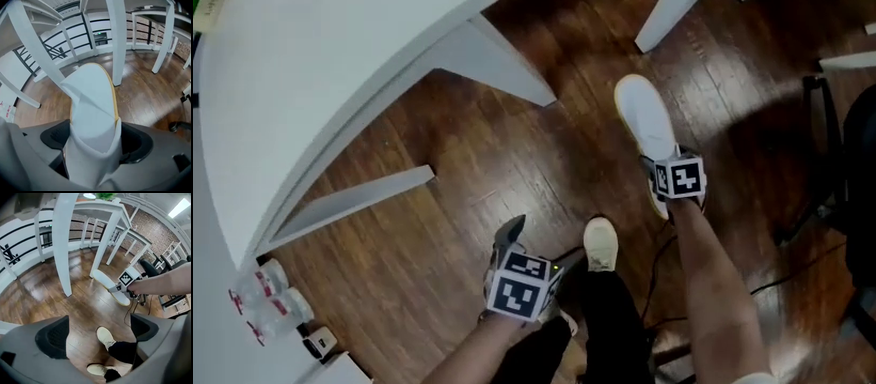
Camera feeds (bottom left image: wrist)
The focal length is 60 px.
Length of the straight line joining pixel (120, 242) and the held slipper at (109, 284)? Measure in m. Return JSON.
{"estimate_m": 0.847}
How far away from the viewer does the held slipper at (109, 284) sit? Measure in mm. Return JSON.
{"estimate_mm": 382}
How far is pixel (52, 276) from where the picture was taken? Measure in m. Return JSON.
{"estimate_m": 0.617}
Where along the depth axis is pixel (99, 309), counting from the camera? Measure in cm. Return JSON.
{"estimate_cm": 56.7}
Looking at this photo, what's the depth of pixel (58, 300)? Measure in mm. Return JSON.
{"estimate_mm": 498}
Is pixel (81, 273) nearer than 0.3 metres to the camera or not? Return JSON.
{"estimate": false}
